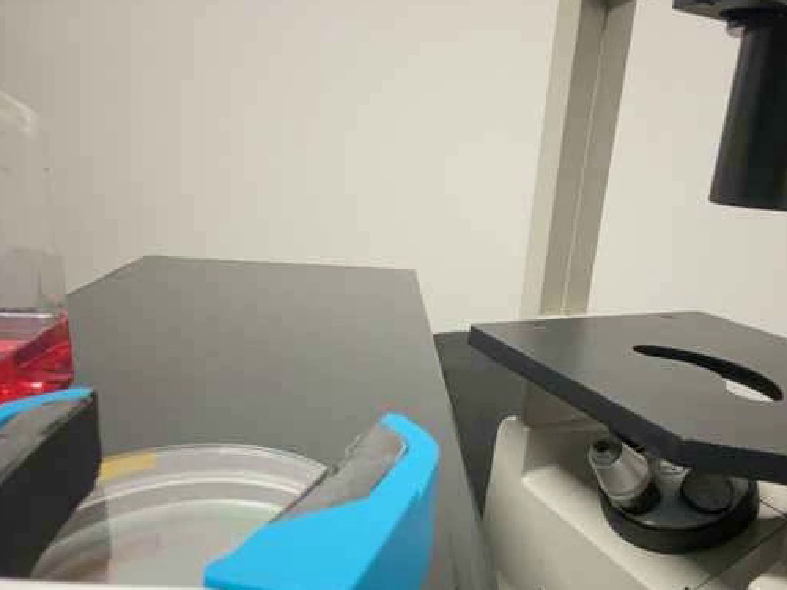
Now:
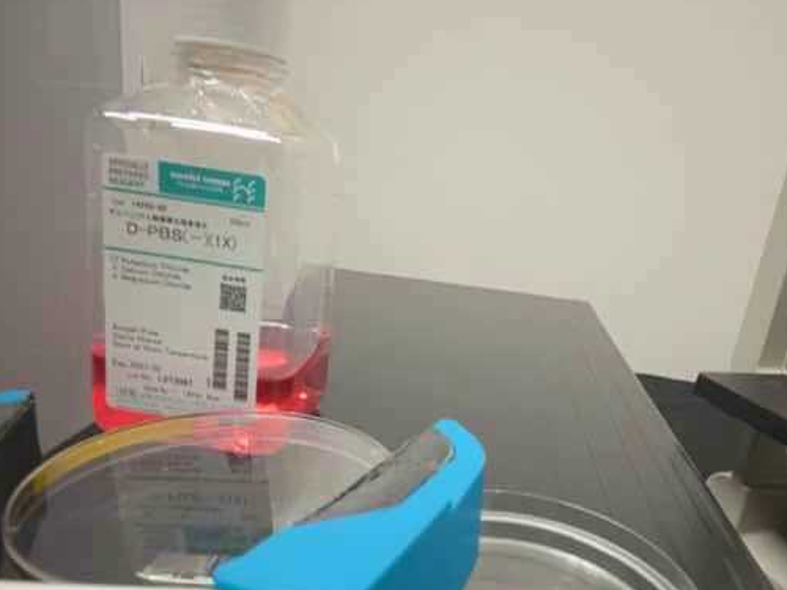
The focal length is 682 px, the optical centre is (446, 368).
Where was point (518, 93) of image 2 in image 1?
[343, 63]
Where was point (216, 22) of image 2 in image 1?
out of view
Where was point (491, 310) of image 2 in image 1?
[307, 283]
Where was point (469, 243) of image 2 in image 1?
[313, 218]
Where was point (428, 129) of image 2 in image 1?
[255, 104]
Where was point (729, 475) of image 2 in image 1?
[514, 419]
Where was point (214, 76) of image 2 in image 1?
out of view
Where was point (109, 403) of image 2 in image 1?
out of view
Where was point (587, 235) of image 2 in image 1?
[430, 203]
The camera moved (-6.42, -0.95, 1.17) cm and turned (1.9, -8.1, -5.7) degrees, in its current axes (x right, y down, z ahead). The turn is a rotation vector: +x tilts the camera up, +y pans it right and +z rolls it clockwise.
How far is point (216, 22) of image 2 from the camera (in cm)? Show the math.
Match in image 1: out of view, so can't triangulate
Depth by eye ≈ 23.1 cm
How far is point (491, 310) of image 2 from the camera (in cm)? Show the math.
Match in image 1: (307, 283)
Lens distortion: small
With the camera's turn undone = (307, 283) rotated by (-1.9, 8.1, 5.7) degrees = (413, 299)
Parallax in x = 413 − 491 = -78 px
Pixels from centre = 413 − 446 = -33 px
Depth = (focal length × move right − pixels from centre × move ahead) ÷ parallax = (682 × (-6.42) − (-33) × 1.17) ÷ (-78) = (-4378.44 − (-38.61)) ÷ (-78) = -4339.83 ÷ (-78) = 55.6 cm
